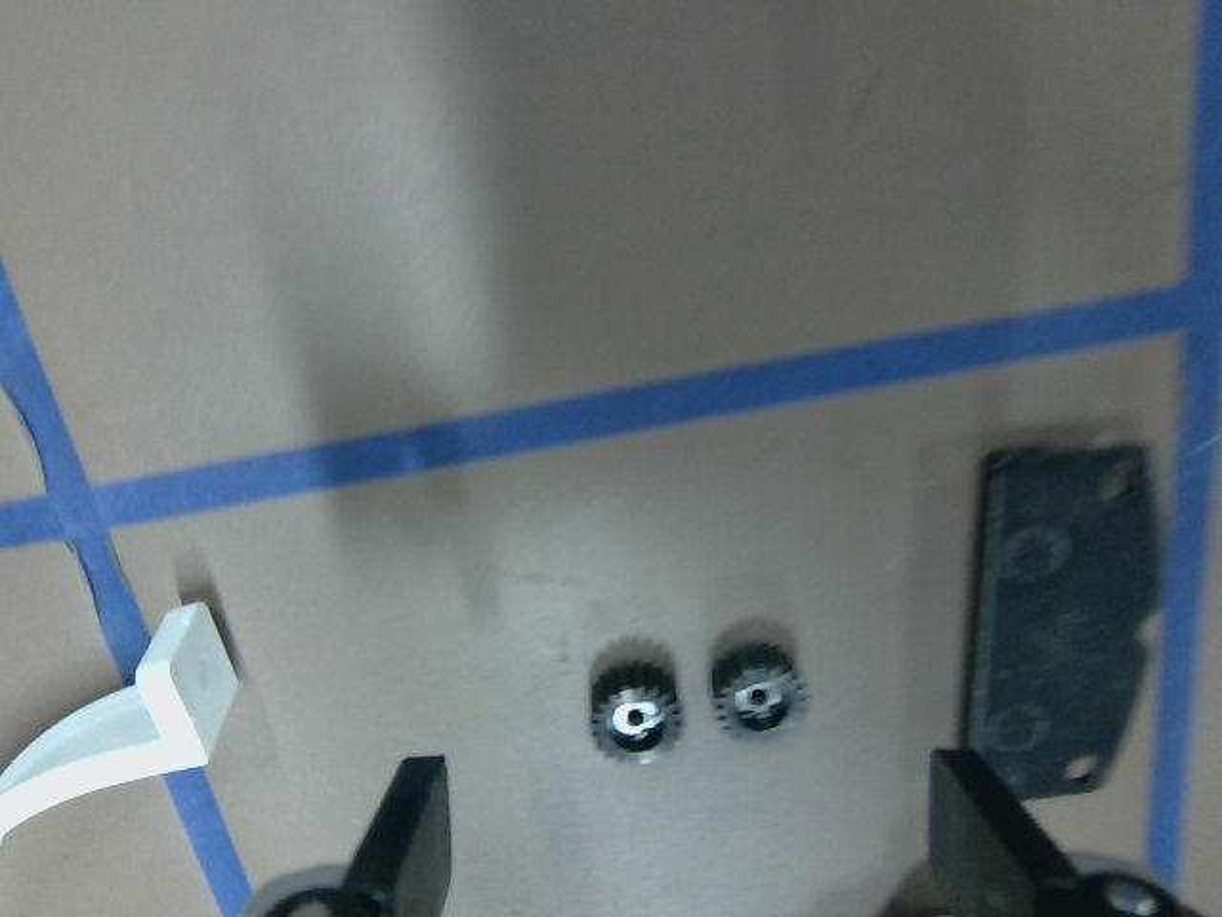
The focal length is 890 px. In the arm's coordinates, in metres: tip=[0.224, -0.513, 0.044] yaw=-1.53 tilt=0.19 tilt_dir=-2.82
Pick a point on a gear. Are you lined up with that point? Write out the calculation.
Gear: at (634, 702)
Going straight down, the gripper lands at: (659, 647)
Offset right in the image ≈ -0.006 m
Offset up in the image ≈ -0.010 m
Image right, in the arm's axes = (cos(yaw), sin(yaw)) = (cos(-1.53), sin(-1.53)) = (0.041, -0.999)
Image up, in the arm's axes = (-sin(yaw), cos(yaw)) = (0.999, 0.041)
Move = offset right × image right + offset up × image up = -0.006 × (0.041, -0.999) + (-0.010) × (0.999, 0.041) = (-0.010, 0.006) m
Target = tip + move = (0.224, -0.513) + (-0.010, 0.006) = (0.214, -0.507) m
Distance to move = √((-0.010)² + 0.006²) = 0.012 m
Lined up (within 0.02 m)? 0.012 < 0.02, so yes
